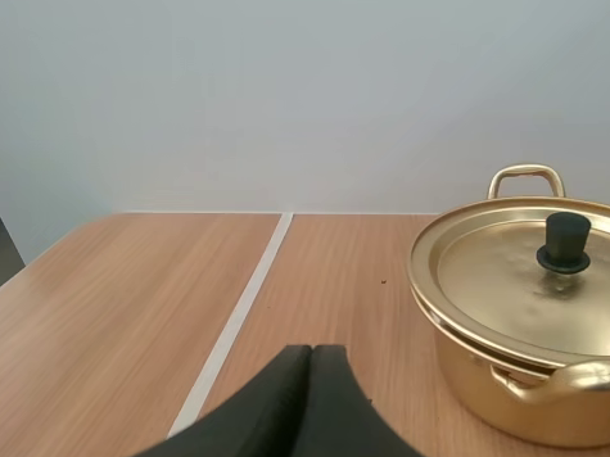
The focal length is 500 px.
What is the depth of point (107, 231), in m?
0.50
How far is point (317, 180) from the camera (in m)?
0.49
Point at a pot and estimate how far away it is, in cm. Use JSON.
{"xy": [579, 316], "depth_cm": 24.0}
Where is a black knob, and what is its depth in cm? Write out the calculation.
Position in the image: (561, 256)
Edges: (563, 212), (563, 274)
Span in the image = 274 - 212 = 62 px
True span ≈ 3.3 cm
Distance from the camera = focal length * true span / span in the image = 500 * 3.3 / 62 = 26.6 cm
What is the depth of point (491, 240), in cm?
30.9
